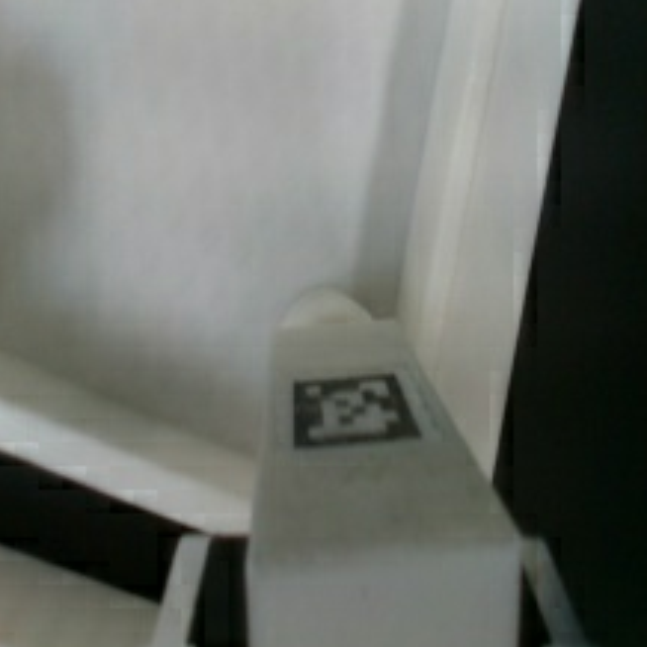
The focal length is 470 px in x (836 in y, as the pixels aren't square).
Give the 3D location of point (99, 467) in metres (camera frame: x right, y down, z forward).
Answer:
(-0.064, 0.023, 0.135)

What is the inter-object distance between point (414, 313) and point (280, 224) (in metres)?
0.043

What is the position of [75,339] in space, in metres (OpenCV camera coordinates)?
(-0.071, 0.003, 0.136)

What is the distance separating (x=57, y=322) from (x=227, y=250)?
0.160 feet

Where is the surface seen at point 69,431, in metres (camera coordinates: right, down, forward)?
(-0.072, 0.017, 0.134)

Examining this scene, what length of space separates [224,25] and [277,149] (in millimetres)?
25

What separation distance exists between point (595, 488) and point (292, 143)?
12.5 centimetres

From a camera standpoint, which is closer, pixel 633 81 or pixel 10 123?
pixel 10 123

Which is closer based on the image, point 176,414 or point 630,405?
point 176,414

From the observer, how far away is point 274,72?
13.9cm

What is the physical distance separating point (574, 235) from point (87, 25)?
0.511ft

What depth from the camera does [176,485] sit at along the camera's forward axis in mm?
139

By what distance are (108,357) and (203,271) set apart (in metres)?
0.031

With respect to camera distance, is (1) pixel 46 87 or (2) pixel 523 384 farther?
(2) pixel 523 384

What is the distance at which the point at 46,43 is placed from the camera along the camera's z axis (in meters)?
0.129

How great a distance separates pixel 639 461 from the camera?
0.550 feet

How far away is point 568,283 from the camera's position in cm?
15.9

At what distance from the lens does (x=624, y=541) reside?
169 mm

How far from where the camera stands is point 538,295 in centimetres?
15.8

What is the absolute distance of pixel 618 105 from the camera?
0.158 m

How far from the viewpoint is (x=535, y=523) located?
0.163 metres
